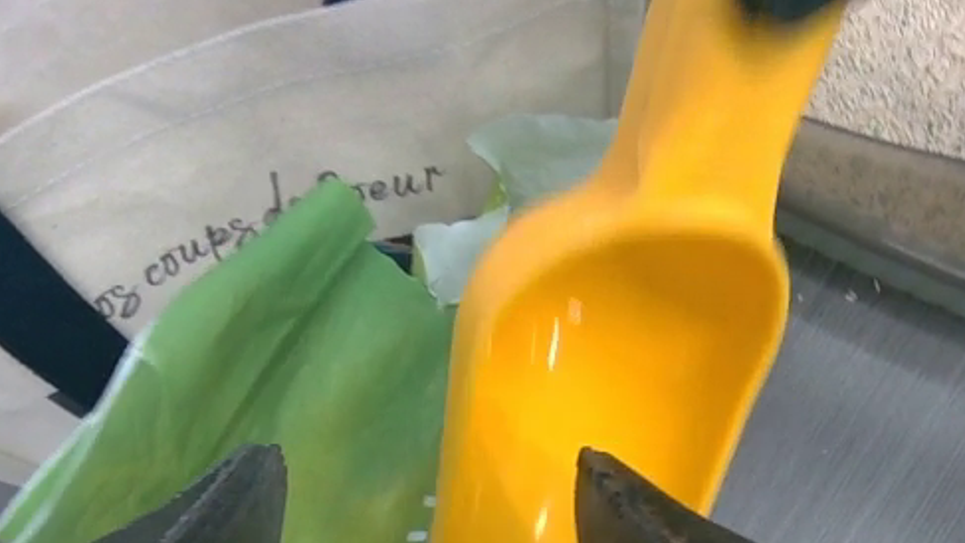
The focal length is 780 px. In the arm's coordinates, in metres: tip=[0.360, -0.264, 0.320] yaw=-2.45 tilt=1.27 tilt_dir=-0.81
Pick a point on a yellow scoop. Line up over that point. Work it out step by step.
Yellow scoop: at (603, 427)
Going straight down, the gripper lands at: (428, 464)
Error right in the picture ≈ 0.033 m
Error up in the picture ≈ 0.007 m
Picture right, in the arm's axes = (cos(yaw), sin(yaw)) = (cos(-2.45), sin(-2.45)) = (-0.770, -0.638)
Picture up, in the arm's axes = (-sin(yaw), cos(yaw)) = (0.638, -0.770)
Move = error right × picture right + error up × picture up = 0.033 × (-0.770, -0.638) + 0.007 × (0.638, -0.770) = (-0.021, -0.026) m
Target = tip + move = (0.360, -0.264) + (-0.021, -0.026) = (0.339, -0.290) m
Distance to move = √((-0.021)² + (-0.026)²) = 0.033 m
Lined up before moving (within 0.02 m)? 0.033 ≥ 0.02, so no
